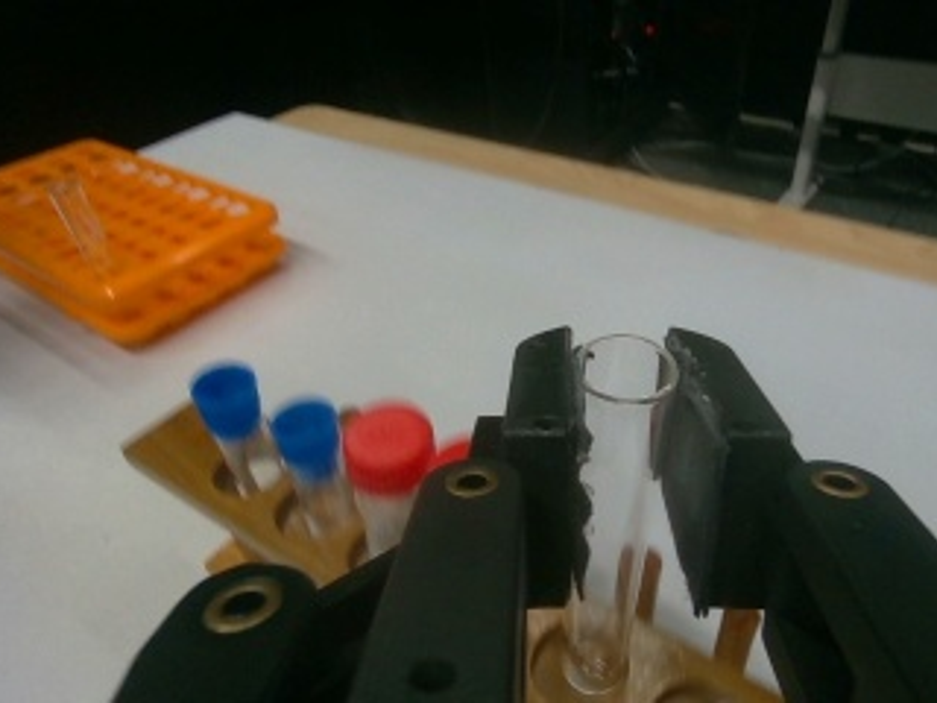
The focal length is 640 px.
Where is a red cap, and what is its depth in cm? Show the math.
Location: (390, 437)
Endpoints: (387, 405), (387, 493)
Size in pixels = 493 - 405 = 88 px
Actual size: about 2.0 cm
Distance from the camera = focal length * actual size / size in pixels = 640 * 2.0 / 88 = 14.5 cm
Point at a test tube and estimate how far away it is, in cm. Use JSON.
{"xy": [303, 423], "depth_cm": 16.2}
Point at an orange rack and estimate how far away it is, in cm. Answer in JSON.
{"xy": [191, 241], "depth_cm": 39.0}
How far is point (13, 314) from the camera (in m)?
0.417
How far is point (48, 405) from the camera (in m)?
0.349
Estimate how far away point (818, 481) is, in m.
0.070
